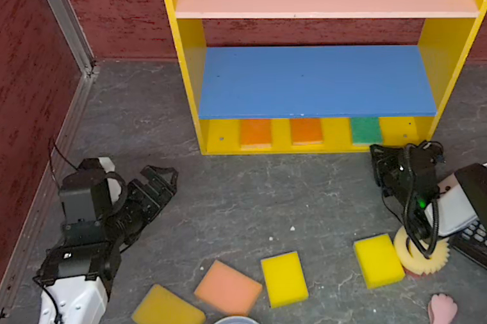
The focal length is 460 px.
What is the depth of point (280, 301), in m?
0.84
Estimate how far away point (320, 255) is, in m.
0.91
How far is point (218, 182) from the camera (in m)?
1.01
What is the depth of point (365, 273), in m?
0.87
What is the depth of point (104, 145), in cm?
106.1
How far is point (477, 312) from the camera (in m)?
0.84
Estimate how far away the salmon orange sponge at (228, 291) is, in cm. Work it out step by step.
Actual span: about 11.0 cm
Edges: (201, 276), (254, 306)
Span in the image = sqrt((254 - 201)^2 + (306 - 276)^2) = 61 px
Depth = focal length * actual span / span in the image = 460 * 11.0 / 61 = 83.0 cm
